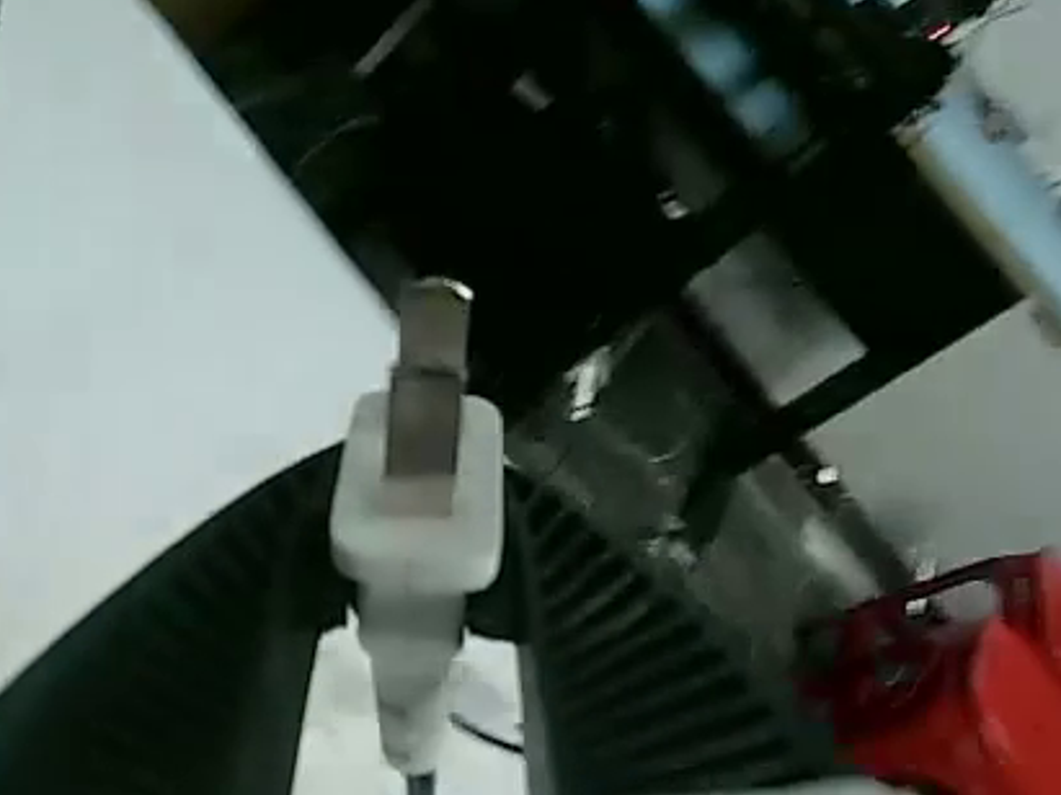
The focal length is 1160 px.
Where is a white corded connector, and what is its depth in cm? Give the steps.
Position in the image: (419, 483)
Endpoints: (331, 529), (502, 529)
Size in pixels = 502 − 331 = 171 px
Actual size ≈ 1.6 cm
Distance = focal length × actual size / size in pixels = 1160 × 1.6 / 171 = 10.9 cm
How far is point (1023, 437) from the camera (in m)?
2.137
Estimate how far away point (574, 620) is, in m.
0.100
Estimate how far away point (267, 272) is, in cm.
46.1
